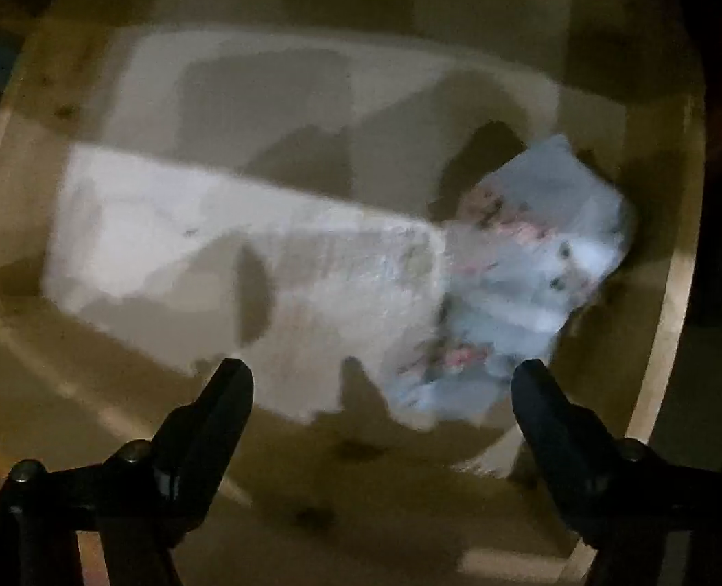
### Estimate the camera's range to pixel (393, 452). Use cm. Reply in plain English.
About 19.0 cm from the camera.

### Can you tell me whether pixel (130, 178) or pixel (390, 403) is closer to the camera? Reply in plain English.
The closer one is pixel (390, 403).

### Work out how far pixel (315, 460) is from the camera's viewpoint. Use cm. Reply in plain English.
I'd say 17.0 cm.

### Can you measure pixel (315, 460) to pixel (278, 178)? Use cm. Reply in plain English.
roughly 13.5 cm

### I'd like the distance from the camera to pixel (640, 89). Use cm. Reply in plain English.
Its depth is about 14.4 cm.

### distance from pixel (130, 178) to pixel (640, 89)? Use cm. Reply in plain English.
It comes to 28.5 cm.

